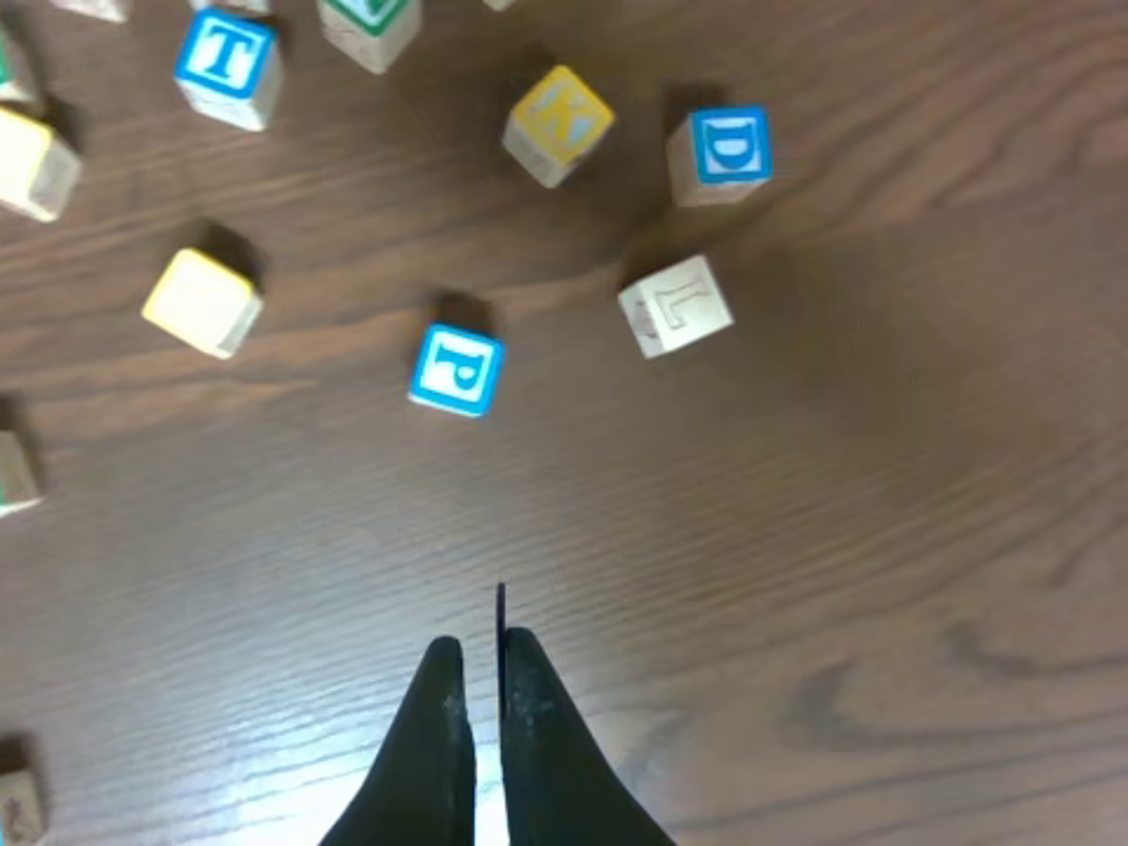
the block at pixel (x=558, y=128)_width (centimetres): 4.0
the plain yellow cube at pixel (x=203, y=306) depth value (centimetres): 29.0
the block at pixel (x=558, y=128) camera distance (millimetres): 304
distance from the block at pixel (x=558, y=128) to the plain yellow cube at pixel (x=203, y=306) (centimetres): 15.6
